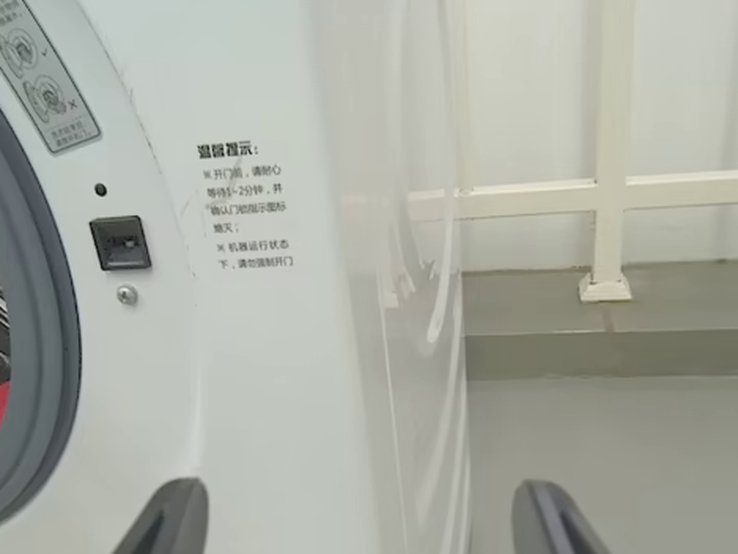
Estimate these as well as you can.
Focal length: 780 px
Is the surface at (18,184) less than 65 centimeters from the camera?
[1] Yes
[2] No
[1] Yes
Tell me how far into the scene the surface at (546,222) sits, measured from the camera.
[1] 286.1 centimeters
[2] 136.7 centimeters
[3] 598.6 centimeters
[2] 136.7 centimeters
Please tell me the depth of the surface at (645,515) as seen from the camera.
[1] 16.4 centimeters
[2] 28.6 centimeters
[3] 86.8 centimeters
[4] 49.8 centimeters
[3] 86.8 centimeters
So which is further, the surface at (556,254) or the surface at (359,298)?
[1] the surface at (359,298)
[2] the surface at (556,254)
[2] the surface at (556,254)
how much further is the surface at (483,238) than the surface at (326,531) from the cam
[1] 33.9 centimeters
[2] 105.8 centimeters
[3] 187.0 centimeters
[4] 59.9 centimeters
[2] 105.8 centimeters
Could you work out the distance between the surface at (483,238) and the surface at (18,184)?
[1] 79.1 centimeters
[2] 112.5 centimeters
[3] 160.0 centimeters
[2] 112.5 centimeters
Distance of the surface at (326,531) relative to the surface at (556,254)?
[1] 160.5 centimeters
[2] 111.4 centimeters
[2] 111.4 centimeters
